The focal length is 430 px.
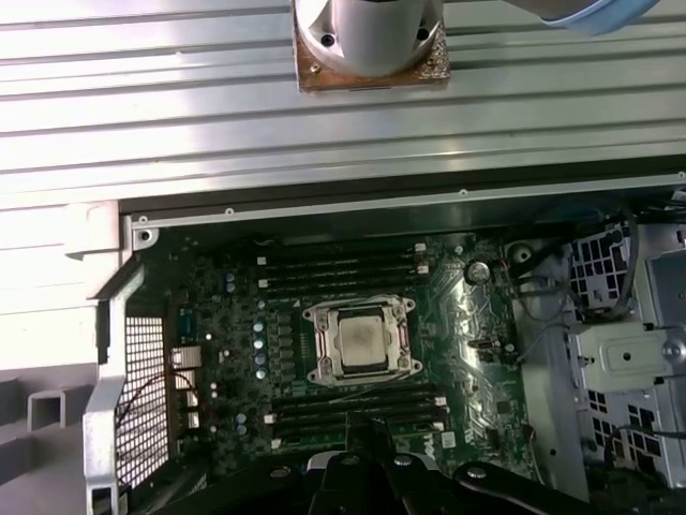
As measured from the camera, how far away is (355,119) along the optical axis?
44.1 centimetres

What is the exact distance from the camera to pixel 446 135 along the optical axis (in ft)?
1.45

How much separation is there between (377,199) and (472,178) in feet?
0.19

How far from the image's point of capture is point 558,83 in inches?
17.85

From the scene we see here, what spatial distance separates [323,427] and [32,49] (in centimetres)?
48.5

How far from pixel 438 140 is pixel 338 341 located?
23.2cm

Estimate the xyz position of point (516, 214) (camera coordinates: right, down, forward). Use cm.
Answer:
(13.8, -3.8, 33.8)

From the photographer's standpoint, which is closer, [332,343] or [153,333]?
[153,333]

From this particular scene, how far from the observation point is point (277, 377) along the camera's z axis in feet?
1.24

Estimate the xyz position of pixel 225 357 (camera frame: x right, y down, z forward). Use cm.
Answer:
(-10.5, 8.6, 37.9)

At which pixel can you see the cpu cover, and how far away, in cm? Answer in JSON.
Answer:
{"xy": [318, 347], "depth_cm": 37.9}

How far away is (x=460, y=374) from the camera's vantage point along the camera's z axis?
0.39m

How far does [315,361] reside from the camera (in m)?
0.38

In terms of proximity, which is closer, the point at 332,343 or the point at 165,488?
the point at 165,488

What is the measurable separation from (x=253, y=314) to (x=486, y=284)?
0.22m

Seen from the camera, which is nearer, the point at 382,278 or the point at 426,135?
the point at 382,278

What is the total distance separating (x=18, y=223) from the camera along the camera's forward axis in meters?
0.41

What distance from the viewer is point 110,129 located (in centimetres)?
43.1
